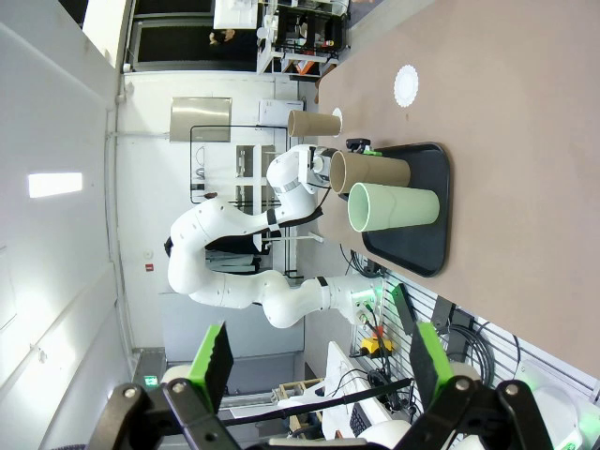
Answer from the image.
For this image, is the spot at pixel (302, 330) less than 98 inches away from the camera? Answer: no
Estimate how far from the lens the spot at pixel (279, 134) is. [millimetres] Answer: 4351 millimetres
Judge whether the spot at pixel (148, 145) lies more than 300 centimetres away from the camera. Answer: yes
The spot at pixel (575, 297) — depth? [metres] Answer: 0.322 metres
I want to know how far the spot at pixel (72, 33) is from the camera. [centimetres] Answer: 231.8 centimetres
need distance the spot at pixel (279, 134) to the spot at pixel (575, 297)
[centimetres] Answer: 430.9 centimetres
